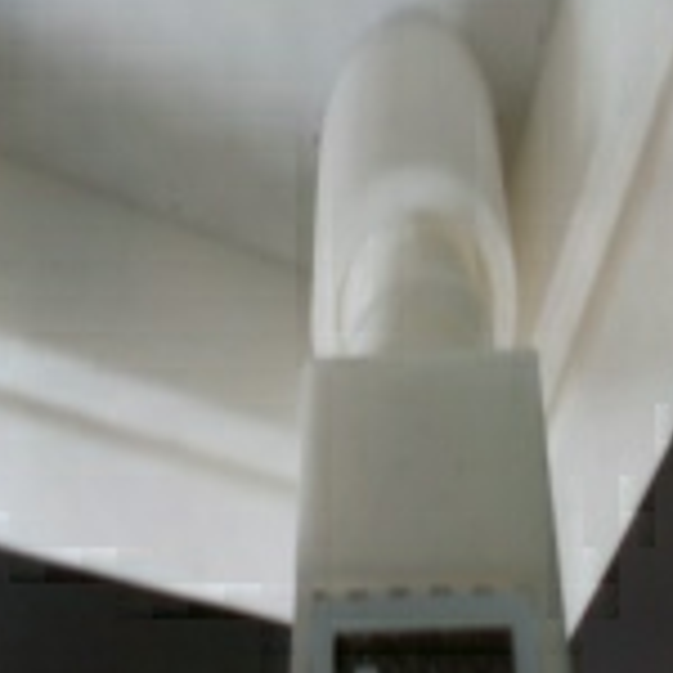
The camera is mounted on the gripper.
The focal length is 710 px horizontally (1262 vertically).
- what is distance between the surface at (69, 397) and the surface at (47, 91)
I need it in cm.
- 3.2 cm
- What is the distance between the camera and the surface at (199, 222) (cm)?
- 14.0 cm
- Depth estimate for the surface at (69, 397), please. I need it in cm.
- 12.2 cm
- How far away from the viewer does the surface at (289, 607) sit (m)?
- 0.142 m
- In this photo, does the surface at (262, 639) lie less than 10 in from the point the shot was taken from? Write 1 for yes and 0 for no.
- 1
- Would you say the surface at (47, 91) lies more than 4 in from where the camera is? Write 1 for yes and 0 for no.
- 1
